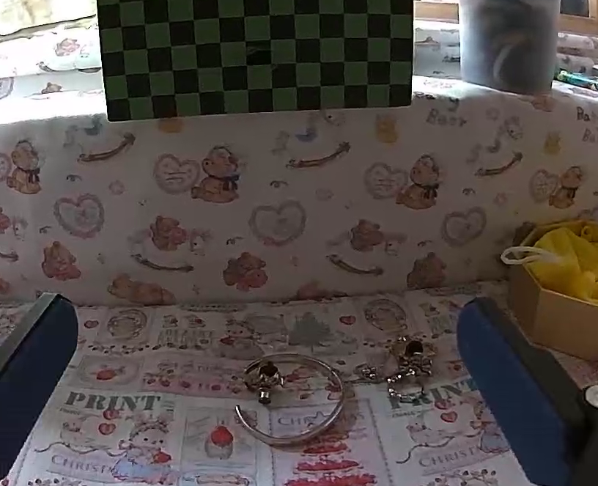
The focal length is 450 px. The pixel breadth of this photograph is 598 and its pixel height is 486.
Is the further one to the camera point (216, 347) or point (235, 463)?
point (216, 347)

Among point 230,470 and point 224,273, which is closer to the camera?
point 230,470

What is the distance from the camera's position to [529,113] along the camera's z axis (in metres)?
0.272

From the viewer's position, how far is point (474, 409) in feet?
0.662

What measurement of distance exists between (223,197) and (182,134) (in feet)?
0.159

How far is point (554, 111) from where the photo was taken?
0.274 m

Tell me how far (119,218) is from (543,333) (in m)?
0.279

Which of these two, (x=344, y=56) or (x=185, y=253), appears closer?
(x=344, y=56)

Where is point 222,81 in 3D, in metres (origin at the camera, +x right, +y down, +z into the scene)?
(-0.038, -0.081, 0.214)

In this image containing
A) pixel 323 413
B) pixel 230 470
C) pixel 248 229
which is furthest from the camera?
pixel 248 229

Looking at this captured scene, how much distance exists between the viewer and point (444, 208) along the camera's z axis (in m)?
0.297

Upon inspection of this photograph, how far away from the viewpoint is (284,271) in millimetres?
303

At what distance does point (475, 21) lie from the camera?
0.789 ft

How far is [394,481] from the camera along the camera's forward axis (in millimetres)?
169

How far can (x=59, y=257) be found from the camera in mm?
285

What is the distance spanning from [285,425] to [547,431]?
0.153 m

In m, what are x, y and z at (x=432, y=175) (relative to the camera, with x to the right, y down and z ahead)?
(0.089, -0.043, 0.288)

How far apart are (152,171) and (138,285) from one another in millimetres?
82

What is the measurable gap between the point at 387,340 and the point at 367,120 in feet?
0.439

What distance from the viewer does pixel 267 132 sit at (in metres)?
0.266

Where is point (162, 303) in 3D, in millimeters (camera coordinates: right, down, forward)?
(-92, 43, 297)

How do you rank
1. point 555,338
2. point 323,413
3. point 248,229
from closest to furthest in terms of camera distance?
point 323,413
point 555,338
point 248,229

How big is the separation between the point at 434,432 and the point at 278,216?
0.541ft
